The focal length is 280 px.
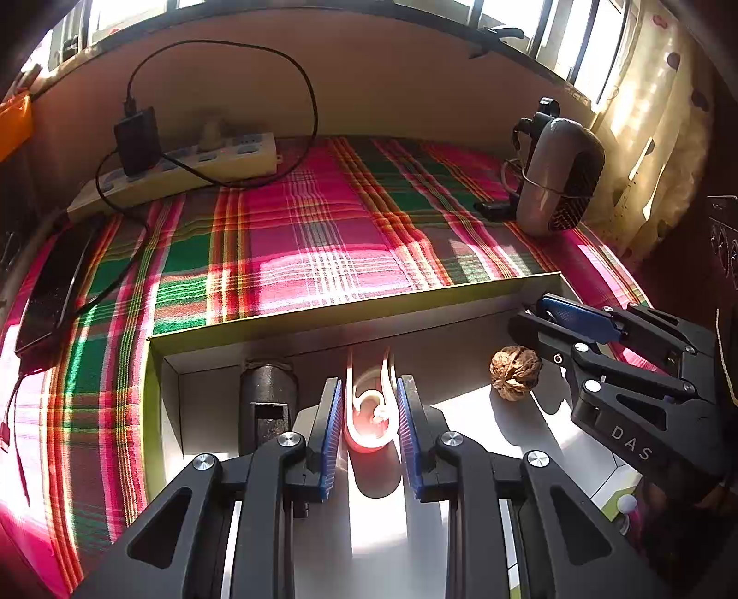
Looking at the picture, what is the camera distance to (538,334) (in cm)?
12.8

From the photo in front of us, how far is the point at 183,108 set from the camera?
0.760 feet

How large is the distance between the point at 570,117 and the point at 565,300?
574 mm

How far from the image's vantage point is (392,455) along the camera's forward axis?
0.380ft

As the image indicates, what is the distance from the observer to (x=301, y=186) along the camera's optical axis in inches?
9.52

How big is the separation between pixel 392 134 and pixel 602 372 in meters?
0.418

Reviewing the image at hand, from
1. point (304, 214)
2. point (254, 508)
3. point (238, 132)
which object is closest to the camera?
point (254, 508)

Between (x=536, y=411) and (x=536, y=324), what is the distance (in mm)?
53

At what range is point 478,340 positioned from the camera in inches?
6.34

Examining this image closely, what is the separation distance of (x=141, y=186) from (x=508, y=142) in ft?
1.894

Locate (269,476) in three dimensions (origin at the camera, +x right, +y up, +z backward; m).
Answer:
(-0.025, -0.042, -0.061)

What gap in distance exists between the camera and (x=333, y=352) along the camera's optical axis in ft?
0.464

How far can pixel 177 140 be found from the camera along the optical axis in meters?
0.261

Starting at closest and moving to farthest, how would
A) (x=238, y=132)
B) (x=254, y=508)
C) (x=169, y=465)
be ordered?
(x=254, y=508) → (x=169, y=465) → (x=238, y=132)

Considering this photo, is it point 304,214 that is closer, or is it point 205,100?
point 304,214

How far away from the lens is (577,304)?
138mm

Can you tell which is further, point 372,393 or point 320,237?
point 320,237

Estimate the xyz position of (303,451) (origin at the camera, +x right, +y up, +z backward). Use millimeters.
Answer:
(-19, -40, -74)

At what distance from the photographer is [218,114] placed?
26.2cm

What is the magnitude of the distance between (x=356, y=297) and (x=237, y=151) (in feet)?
0.675

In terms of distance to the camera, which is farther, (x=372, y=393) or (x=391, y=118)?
(x=391, y=118)

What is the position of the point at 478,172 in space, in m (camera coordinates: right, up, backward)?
(0.155, 0.200, -0.347)

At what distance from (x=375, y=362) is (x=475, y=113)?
457 millimetres
